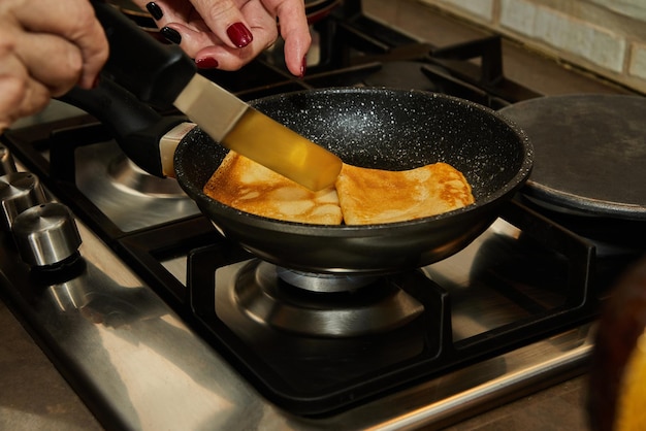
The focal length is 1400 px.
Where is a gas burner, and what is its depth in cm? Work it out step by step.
Location: (315, 305)
Endpoints: (218, 297), (420, 311)
Size in the image = √((420 − 218)² + (311 − 297)²) = 202 px
Physical size ≈ 11.6 cm
Distance from the camera = focal length × physical size / size in the image = 1400 × 11.6 / 202 = 80.4 cm
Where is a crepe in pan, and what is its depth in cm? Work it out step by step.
Location: (270, 193)
Endpoints: (213, 175), (342, 217)
Size in the image = √((342 − 213)² + (217 − 175)²) = 136 px
Physical size ≈ 7.9 cm
Distance from the camera = focal length × physical size / size in the image = 1400 × 7.9 / 136 = 81.3 cm
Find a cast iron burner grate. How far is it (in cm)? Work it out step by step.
Location: (385, 352)
Endpoints: (212, 339), (595, 299)
Size in the image = √((595 − 212)² + (339 − 299)²) = 385 px
Physical size ≈ 21.1 cm
Distance from the camera = focal length × physical size / size in the image = 1400 × 21.1 / 385 = 76.7 cm
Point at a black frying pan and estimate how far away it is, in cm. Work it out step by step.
Location: (353, 142)
Endpoints: (68, 97), (522, 179)
Size in the image = √((522 − 68)² + (179 − 97)²) = 461 px
Physical size ≈ 27.8 cm
Distance from the camera = focal length × physical size / size in the image = 1400 × 27.8 / 461 = 84.4 cm
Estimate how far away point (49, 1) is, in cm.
70.9
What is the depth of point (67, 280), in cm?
83.7
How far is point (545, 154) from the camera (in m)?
0.89
